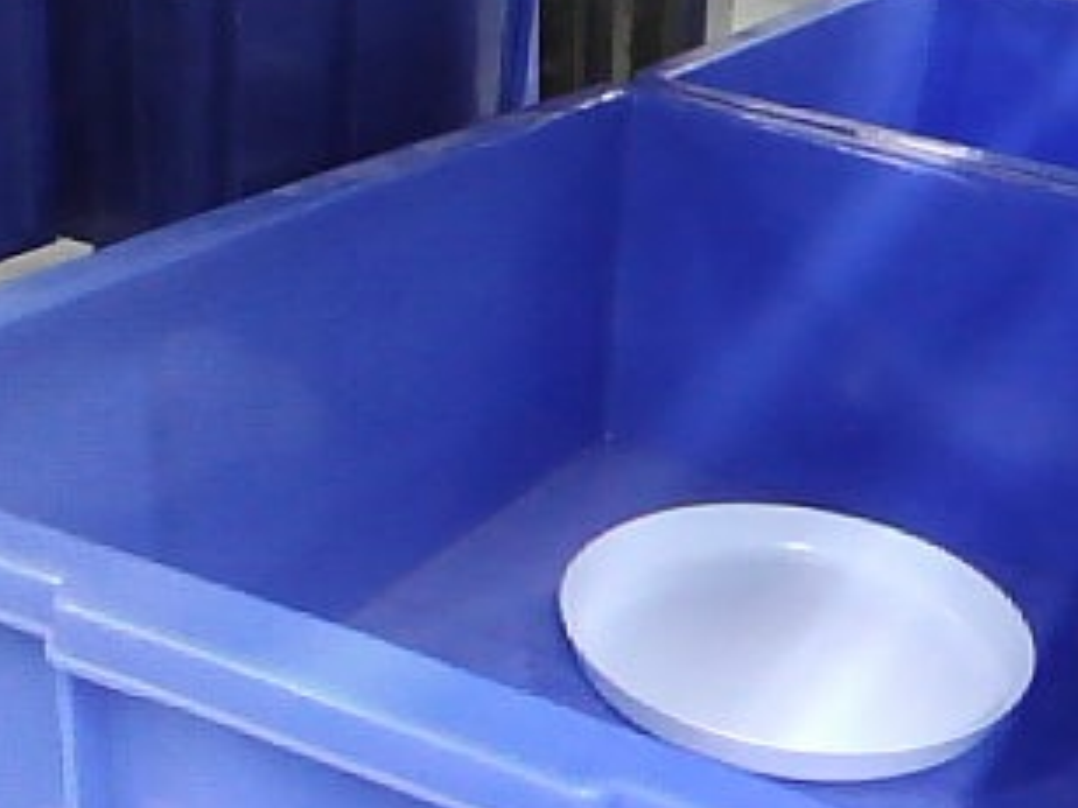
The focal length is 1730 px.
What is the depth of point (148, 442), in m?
0.51
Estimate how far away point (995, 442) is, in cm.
75.0
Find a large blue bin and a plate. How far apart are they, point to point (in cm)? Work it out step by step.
Large blue bin: pixel (355, 785), depth ~ 34.9 cm
Plate: pixel (796, 634), depth ~ 66.2 cm
Gap in the image plane ~ 8.8 cm
Depth gap = 66.2 - 34.9 = 31.3 cm
Total distance = sqrt(gap in the image plane**2 + depth gap**2) = sqrt(8.8**2 + 31.3**2) = 32.5 cm
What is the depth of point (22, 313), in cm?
45.7
